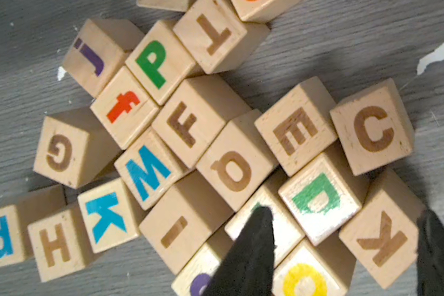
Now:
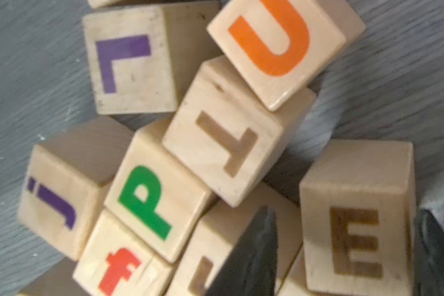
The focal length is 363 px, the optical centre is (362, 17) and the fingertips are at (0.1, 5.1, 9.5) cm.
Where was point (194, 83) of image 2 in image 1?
out of view
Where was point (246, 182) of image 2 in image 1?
[218, 59]
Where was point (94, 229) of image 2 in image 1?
[113, 78]
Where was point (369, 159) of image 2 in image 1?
[293, 67]
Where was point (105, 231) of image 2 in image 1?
[121, 79]
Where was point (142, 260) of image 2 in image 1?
[140, 100]
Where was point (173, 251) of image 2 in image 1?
[162, 97]
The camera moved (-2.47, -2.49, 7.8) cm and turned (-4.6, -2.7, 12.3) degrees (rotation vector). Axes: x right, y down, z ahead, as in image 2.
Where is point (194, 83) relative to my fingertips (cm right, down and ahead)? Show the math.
In image 1: out of view, so can't triangulate
Depth by eye: about 10.3 cm
Right of the camera: about -4.8 cm
Down from the camera: about 1.7 cm
Offset = (right, down, depth) - fingertips = (-4.8, 1.7, 10.3) - (0.1, 5.1, 9.5) = (-4.9, -3.4, 0.8) cm
Would the fingertips close on that exact spot? no
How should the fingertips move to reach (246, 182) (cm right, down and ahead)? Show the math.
In image 1: (218, 59)
Lens distortion: small
With the camera's turn undone = (218, 59) rotated by (4.6, 2.7, -12.3) degrees = (247, 57)
Shift in y = 57 - 182 = -125 px
Pixels from centre = 57 - 17 = 40 px
Depth = (focal length * move down - pixels from centre * move ahead) / shift = (363 * (-2.49) - 40 * 7.8) / (-125) = (-903.87 - 312) / (-125) = -1215.87 / (-125) = 9.7 cm
Right of the camera: about -3.1 cm
Down from the camera: about 4.1 cm
Offset = (right, down, depth) - fingertips = (-3.1, 4.1, 9.7) - (0.1, 5.1, 9.5) = (-3.2, -1.0, 0.2) cm
Would the fingertips close on that exact spot? maybe
